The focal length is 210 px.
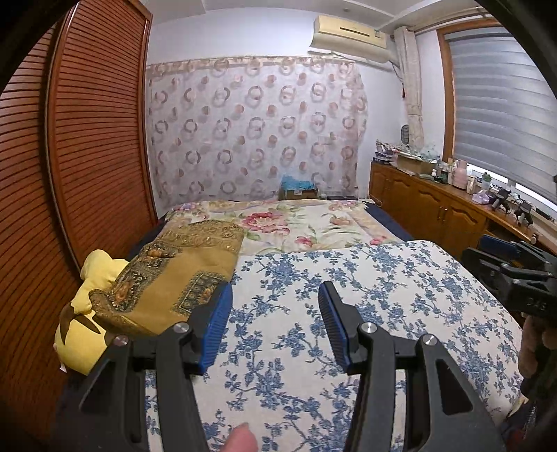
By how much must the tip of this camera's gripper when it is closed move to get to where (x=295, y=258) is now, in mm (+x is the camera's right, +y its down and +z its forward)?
(39, 22, 312)

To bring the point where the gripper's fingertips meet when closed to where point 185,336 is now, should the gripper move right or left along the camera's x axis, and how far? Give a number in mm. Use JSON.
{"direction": "left", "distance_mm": 34}

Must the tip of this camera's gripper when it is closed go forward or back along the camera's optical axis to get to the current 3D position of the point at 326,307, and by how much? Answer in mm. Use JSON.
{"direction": "back", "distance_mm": 30}

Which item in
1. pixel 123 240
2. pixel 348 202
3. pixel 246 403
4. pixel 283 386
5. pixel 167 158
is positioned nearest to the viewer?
pixel 246 403

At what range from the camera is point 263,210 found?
1391 millimetres

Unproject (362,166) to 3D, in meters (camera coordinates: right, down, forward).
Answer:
(0.952, -0.728, 2.181)

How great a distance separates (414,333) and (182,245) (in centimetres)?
42.4

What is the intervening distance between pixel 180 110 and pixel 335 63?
1.61m

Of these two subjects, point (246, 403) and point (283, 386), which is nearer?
point (246, 403)

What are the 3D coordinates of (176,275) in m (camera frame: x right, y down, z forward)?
(-0.147, 0.065, 0.286)

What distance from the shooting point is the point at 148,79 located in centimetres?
142.5

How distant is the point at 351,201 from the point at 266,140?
3.306 ft

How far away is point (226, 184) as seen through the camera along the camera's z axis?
2.06m

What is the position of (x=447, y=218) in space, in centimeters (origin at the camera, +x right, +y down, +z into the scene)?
(124.0, -9.3, 119.7)

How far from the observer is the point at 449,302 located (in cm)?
29.5

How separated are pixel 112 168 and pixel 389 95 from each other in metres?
2.63

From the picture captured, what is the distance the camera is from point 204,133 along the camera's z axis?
5.935 ft

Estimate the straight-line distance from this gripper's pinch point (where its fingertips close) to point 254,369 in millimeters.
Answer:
161

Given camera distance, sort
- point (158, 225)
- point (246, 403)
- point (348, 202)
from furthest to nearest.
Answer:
1. point (348, 202)
2. point (158, 225)
3. point (246, 403)

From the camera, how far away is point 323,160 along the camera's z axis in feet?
6.83

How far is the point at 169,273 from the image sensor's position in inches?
11.38

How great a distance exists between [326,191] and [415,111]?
1.36m

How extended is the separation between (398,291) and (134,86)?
54.46 inches

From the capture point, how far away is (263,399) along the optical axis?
0.18 metres

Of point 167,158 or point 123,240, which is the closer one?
point 123,240

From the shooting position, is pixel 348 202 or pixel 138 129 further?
pixel 348 202

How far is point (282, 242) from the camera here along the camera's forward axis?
1.03 meters
